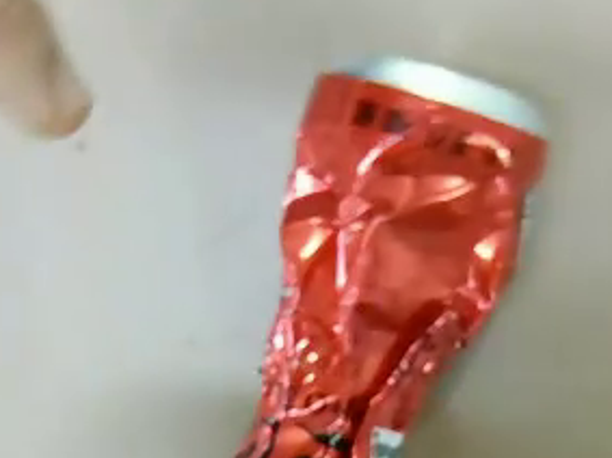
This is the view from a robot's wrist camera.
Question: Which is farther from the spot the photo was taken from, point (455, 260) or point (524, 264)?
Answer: point (524, 264)

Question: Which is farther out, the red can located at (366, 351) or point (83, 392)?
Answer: point (83, 392)

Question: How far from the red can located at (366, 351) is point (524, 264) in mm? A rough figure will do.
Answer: 55

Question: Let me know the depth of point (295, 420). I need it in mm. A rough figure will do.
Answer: 161

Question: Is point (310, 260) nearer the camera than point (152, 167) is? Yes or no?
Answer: Yes.

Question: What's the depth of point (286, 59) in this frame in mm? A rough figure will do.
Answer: 198

